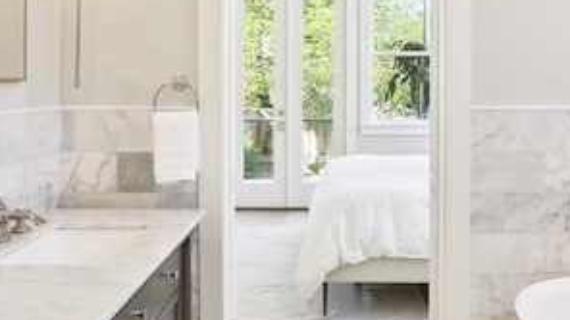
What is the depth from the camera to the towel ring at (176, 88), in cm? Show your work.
Opposite edges: (150, 101), (199, 101)
True size across the line of sight: about 18.0 cm
Size in pixels = 199 - 150 = 49 px
Focal length: about 640 px
Depth = focal length * true size / size in pixels = 640 * 18.0 / 49 = 235.1 cm
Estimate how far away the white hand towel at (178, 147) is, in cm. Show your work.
Opposite edges: (172, 110), (175, 183)
True size across the line of sight: about 25.4 cm
Size in pixels = sqrt((175 - 172)^2 + (183 - 110)^2) = 73 px
Depth = focal length * true size / size in pixels = 640 * 25.4 / 73 = 222.7 cm
